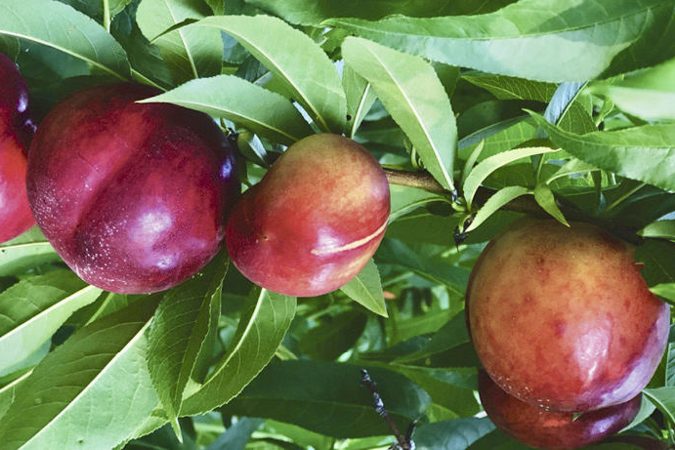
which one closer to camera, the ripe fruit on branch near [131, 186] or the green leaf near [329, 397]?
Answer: the ripe fruit on branch
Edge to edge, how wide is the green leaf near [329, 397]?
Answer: 0.031 m
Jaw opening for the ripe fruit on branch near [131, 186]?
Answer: 0.063 m
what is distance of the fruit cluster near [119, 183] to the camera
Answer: 0.286 m
